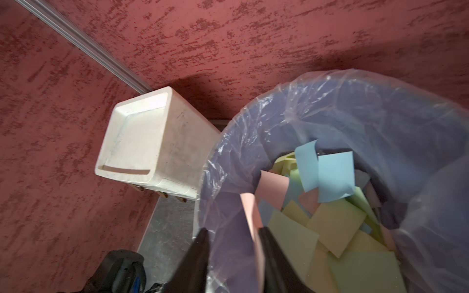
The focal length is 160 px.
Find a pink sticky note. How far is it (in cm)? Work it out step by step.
Pixel: (272, 186)
Endpoints: (257, 186), (285, 194)
Span in the image = √((285 − 257)² + (194 − 186)²) = 29 px
Real span ≈ 4.7 cm
Depth = focal length × real span / span in the image = 160 × 4.7 / 29 = 25.9 cm
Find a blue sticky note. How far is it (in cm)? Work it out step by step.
Pixel: (305, 151)
Endpoints: (297, 166), (318, 165)
Span in the image = √((318 − 297)² + (166 − 165)²) = 21 px
Real span ≈ 3.3 cm
Depth = focal length × real span / span in the image = 160 × 3.3 / 21 = 25.1 cm
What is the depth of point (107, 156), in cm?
48.5
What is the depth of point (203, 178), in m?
0.212
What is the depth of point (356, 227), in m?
0.226
